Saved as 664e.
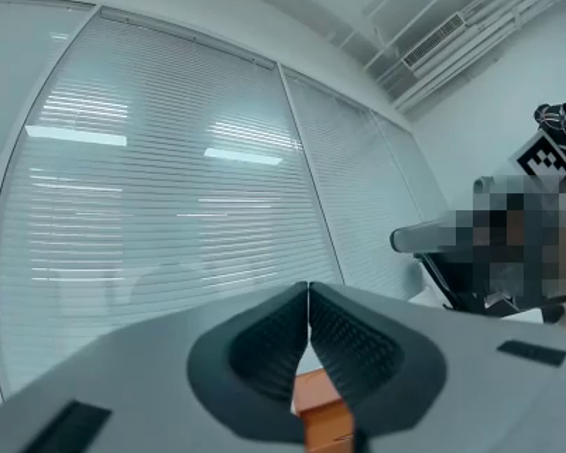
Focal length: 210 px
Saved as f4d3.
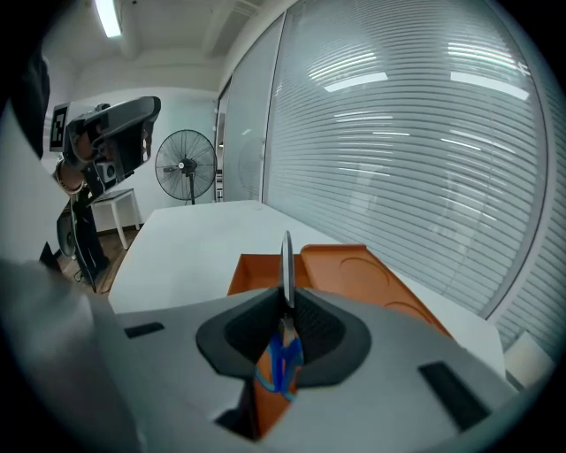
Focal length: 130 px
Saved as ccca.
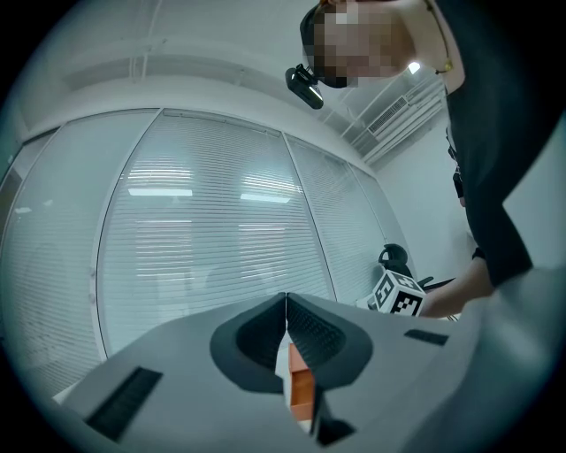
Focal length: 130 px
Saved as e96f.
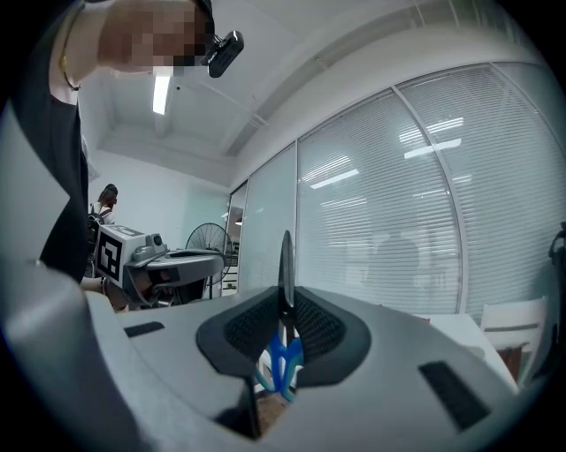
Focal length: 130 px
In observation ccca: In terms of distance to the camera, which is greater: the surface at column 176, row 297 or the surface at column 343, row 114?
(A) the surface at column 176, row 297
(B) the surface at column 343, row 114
B
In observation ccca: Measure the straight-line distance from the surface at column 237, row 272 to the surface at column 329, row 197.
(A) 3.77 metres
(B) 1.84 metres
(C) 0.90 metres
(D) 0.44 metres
C
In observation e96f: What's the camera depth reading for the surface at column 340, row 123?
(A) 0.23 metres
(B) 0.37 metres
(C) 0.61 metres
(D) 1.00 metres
D
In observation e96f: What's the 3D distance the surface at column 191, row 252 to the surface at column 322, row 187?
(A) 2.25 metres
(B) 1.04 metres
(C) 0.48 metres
B
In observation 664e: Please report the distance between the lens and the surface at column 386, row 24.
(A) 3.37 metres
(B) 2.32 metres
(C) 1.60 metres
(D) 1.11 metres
C
